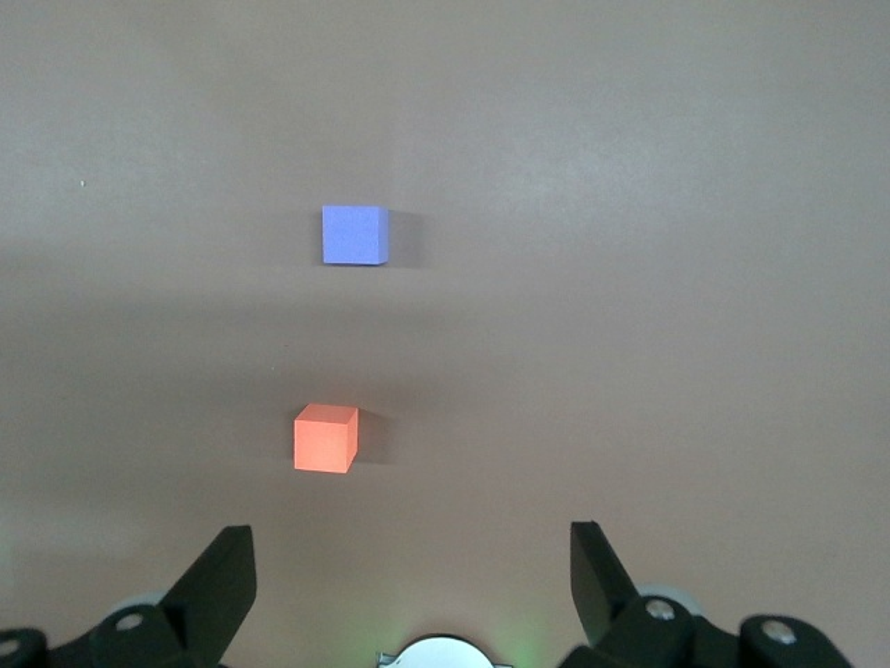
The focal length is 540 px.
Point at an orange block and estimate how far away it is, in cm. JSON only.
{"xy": [326, 430], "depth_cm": 61.3}
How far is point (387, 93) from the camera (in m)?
0.591
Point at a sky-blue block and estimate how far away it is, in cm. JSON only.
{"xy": [353, 230], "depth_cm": 55.8}
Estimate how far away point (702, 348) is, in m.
0.622
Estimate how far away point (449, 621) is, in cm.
71.8
